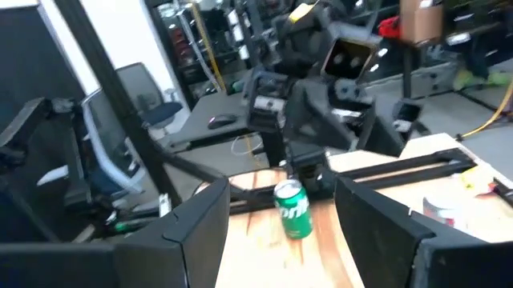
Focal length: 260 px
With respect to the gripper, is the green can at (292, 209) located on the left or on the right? right
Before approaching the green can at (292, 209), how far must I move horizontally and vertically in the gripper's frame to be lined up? right by 2.0 in, then down by 9.8 in
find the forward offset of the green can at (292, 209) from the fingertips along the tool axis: 13.6 in
